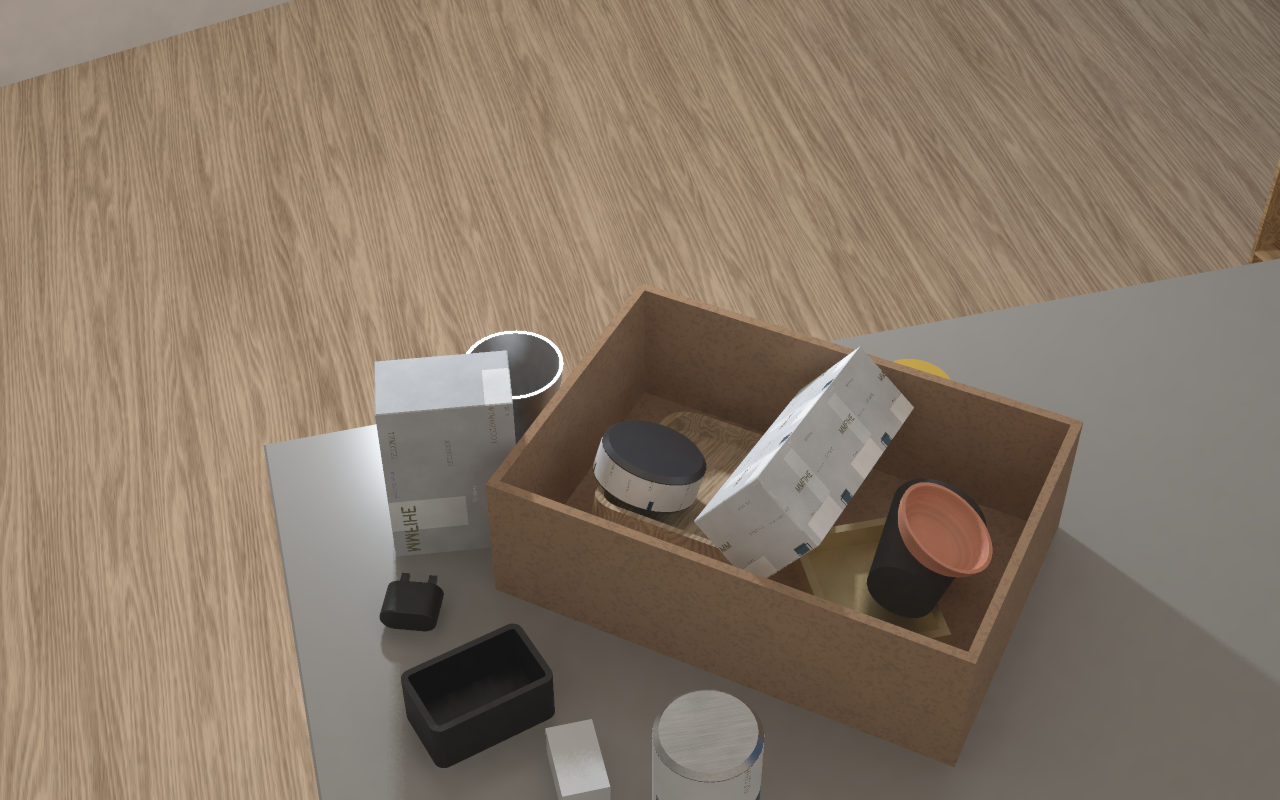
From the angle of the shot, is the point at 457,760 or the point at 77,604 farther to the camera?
the point at 77,604

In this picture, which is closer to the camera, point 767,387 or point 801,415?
point 801,415

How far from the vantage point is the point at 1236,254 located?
3.177 m

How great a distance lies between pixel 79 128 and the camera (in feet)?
11.394

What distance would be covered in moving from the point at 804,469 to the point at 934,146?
225.6 centimetres

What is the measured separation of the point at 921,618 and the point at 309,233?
82.44 inches

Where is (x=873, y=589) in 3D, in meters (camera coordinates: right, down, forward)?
(0.177, 0.144, 1.340)

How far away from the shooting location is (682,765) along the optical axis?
1.143m

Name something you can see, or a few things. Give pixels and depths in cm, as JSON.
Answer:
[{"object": "bowl", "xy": [943, 531], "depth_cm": 132.8}, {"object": "box", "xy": [805, 467], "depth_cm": 127.9}]

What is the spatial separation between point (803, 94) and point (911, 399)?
2.226 metres

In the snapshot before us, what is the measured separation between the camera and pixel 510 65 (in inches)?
142.91

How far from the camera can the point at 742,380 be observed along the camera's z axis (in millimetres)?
1488

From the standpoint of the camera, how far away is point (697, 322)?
1468mm

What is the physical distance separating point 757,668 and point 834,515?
0.429 ft

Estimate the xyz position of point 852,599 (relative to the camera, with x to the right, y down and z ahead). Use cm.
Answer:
(16.6, 15.6, 137.8)

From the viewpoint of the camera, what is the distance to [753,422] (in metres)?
1.515

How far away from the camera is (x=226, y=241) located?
3.214 metres
